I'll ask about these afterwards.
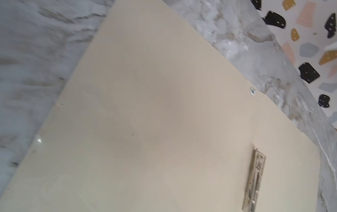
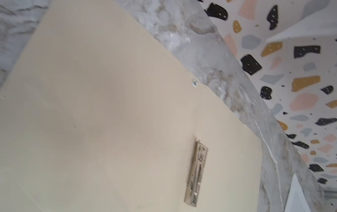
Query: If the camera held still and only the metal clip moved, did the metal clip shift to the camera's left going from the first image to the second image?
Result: Yes.
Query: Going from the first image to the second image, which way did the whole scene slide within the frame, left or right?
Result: Left.
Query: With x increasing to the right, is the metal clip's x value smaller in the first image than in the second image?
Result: No.
